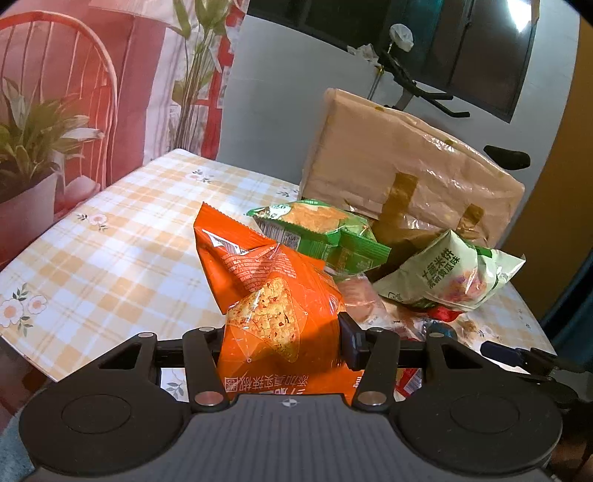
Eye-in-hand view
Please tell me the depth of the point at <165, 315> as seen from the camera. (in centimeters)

24.5

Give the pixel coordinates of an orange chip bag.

<267, 296>

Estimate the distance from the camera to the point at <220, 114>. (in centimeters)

80.4

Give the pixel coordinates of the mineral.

not in frame

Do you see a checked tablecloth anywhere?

yes

